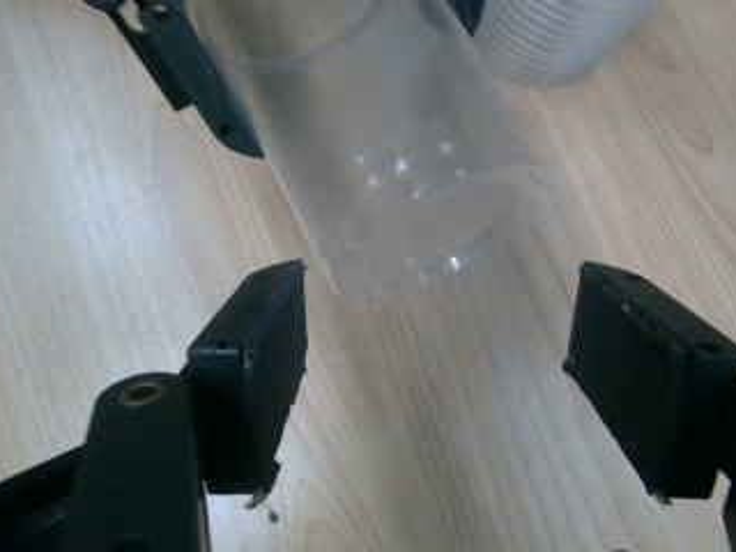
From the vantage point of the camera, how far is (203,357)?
7.0 cm

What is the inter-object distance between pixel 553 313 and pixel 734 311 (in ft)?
0.279

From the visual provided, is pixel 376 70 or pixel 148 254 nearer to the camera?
pixel 376 70

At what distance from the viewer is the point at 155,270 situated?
0.640 ft

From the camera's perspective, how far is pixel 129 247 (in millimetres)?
196

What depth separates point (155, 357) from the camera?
0.190 m

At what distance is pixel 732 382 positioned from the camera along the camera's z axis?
0.217 feet

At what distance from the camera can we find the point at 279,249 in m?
0.200

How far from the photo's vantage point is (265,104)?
110mm

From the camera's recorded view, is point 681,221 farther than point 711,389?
Yes

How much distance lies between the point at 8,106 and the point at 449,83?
18.8 centimetres

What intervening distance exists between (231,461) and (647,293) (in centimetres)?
7.3

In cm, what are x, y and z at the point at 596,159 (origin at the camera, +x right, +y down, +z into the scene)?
(10.2, -5.2, 21.8)

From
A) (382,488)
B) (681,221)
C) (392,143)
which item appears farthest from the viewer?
(681,221)

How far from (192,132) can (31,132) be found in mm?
61

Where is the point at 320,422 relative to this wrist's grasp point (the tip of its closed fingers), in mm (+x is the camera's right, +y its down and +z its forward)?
(-32, 49, 80)

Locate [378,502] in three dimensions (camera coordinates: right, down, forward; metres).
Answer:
(0.004, 0.086, 0.188)

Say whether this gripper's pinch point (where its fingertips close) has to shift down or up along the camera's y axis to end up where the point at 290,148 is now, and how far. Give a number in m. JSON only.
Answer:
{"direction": "up", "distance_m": 0.034}

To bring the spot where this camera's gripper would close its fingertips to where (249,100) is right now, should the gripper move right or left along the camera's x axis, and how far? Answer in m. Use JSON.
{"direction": "left", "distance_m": 0.040}

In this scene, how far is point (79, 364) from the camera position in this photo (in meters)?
0.188

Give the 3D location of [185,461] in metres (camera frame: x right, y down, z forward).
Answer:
(-0.020, 0.021, 0.056)

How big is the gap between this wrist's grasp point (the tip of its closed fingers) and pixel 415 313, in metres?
0.089

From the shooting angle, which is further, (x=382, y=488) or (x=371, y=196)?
(x=382, y=488)

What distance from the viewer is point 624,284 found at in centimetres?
8.8

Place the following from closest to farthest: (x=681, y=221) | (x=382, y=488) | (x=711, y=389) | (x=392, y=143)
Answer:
(x=711, y=389), (x=392, y=143), (x=382, y=488), (x=681, y=221)

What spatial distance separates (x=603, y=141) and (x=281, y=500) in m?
0.202

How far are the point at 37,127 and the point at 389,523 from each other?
205 millimetres
